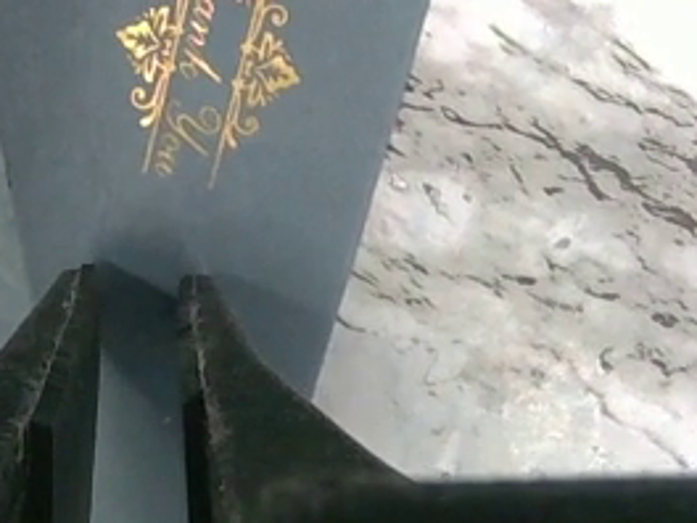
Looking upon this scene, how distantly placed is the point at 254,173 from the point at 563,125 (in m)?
0.043

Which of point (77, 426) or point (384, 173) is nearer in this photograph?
point (77, 426)

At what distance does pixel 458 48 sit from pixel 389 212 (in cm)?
2.5

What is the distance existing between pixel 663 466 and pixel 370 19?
0.251ft

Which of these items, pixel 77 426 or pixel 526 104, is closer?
pixel 77 426

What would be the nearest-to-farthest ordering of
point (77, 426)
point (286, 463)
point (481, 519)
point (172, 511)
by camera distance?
1. point (481, 519)
2. point (286, 463)
3. point (77, 426)
4. point (172, 511)

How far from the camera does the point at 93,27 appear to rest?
141 millimetres

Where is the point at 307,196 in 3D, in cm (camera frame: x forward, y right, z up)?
(14.8, -0.6, 0.9)

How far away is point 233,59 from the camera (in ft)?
0.467

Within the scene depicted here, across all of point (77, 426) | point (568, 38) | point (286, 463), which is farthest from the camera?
point (568, 38)

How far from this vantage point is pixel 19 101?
5.69 inches

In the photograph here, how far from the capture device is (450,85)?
5.65 inches

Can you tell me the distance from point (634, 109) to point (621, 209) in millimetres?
14

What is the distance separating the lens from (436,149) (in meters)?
0.146

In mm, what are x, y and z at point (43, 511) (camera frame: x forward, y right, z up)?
(84, -25, -20)

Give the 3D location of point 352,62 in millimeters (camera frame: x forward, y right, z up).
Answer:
(142, 0, 27)

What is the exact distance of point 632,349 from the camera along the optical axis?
0.154 meters

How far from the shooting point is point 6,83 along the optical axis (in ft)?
0.472

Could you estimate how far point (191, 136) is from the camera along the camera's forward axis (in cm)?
14.6

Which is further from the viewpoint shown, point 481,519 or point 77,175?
point 77,175

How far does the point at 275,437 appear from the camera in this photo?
0.091 metres

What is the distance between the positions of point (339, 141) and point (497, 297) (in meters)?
0.031
